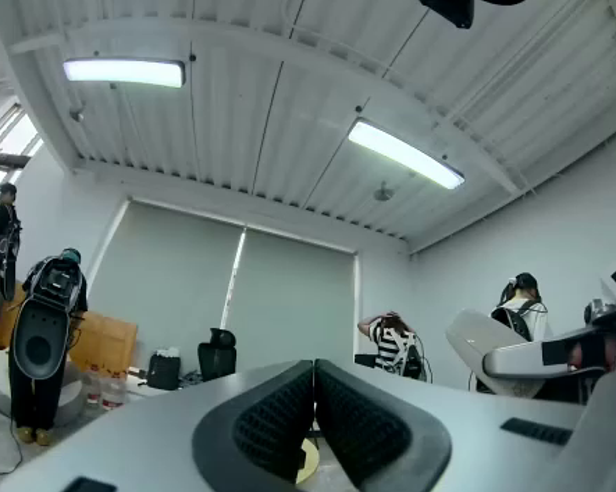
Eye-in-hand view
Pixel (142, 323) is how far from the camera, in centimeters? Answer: About 225.0 cm
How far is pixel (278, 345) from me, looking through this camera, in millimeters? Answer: About 2714 mm
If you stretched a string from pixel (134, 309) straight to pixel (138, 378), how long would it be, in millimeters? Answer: About 895 mm
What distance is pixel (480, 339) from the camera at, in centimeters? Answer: About 16.1 cm
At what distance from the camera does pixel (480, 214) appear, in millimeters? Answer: About 2508 mm
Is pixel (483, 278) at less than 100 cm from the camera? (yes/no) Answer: No
